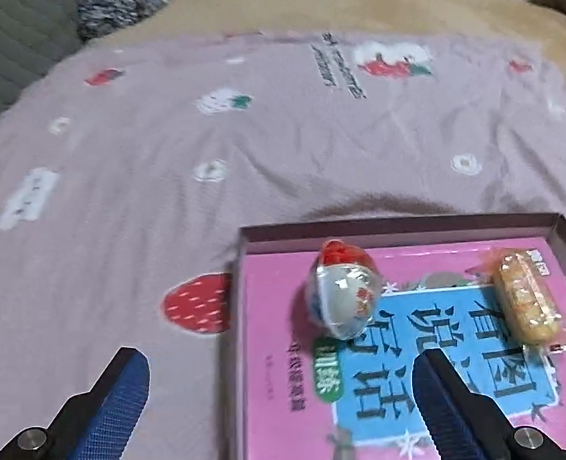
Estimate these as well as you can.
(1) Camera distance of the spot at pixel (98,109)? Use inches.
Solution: 20.6 in
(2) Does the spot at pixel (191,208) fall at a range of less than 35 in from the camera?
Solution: yes
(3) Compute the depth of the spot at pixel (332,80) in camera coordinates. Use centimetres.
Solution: 56.1 cm
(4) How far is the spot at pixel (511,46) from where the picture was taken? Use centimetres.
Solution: 72.6 cm
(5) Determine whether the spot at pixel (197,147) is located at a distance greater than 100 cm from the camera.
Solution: no
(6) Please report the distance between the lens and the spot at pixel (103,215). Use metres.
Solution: 0.379 m
